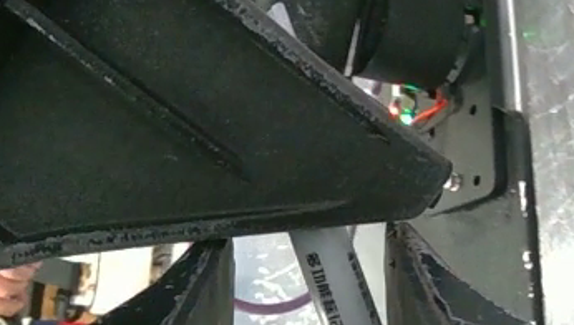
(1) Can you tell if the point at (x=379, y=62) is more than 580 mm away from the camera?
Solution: Nope.
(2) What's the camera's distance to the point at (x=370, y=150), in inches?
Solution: From the lens, the point at (x=370, y=150) is about 5.1 in away.
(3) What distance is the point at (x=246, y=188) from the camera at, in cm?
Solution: Along the camera's viewing axis, the point at (x=246, y=188) is 12.8 cm out.
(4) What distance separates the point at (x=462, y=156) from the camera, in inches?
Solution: The point at (x=462, y=156) sits 15.4 in from the camera.
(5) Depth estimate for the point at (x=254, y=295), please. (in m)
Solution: The distance between the lens and the point at (x=254, y=295) is 0.689 m.
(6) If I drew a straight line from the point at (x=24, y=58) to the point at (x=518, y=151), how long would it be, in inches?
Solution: The straight-line distance between the point at (x=24, y=58) and the point at (x=518, y=151) is 11.4 in.
